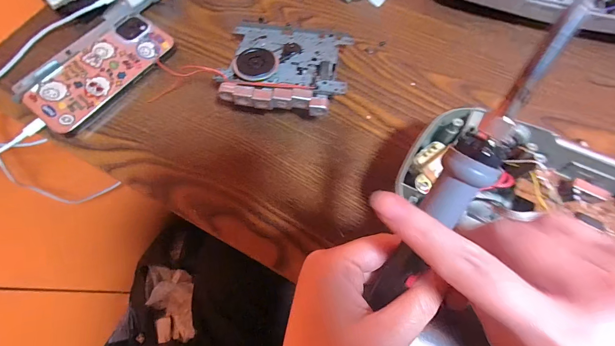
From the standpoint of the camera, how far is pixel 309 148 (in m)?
0.281

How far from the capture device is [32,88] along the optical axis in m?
0.286

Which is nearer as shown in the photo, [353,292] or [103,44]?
[353,292]

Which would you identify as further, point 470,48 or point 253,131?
point 470,48

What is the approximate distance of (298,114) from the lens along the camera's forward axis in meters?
0.295

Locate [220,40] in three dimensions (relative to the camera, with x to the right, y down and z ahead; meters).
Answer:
(-0.095, -0.144, 0.328)

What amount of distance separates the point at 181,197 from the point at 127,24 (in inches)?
8.12

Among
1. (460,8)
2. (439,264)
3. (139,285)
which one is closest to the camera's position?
(439,264)

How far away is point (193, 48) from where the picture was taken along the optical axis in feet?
1.062

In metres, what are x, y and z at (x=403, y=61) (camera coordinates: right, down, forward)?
(0.102, -0.117, 0.319)

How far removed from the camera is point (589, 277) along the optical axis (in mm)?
107

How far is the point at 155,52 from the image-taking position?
12.25 inches

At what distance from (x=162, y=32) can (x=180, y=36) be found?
1.9 centimetres

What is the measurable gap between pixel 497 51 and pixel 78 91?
42.8 centimetres

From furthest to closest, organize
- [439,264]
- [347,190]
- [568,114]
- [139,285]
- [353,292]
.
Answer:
[139,285], [568,114], [347,190], [353,292], [439,264]

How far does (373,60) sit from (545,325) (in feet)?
0.907

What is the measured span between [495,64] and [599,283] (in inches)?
10.94

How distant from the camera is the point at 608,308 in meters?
0.100

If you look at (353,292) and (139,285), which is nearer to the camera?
(353,292)

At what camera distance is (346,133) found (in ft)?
0.945

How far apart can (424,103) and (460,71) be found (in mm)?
58

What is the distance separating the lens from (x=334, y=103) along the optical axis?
0.300 m

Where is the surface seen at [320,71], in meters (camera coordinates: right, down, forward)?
(0.013, -0.095, 0.284)
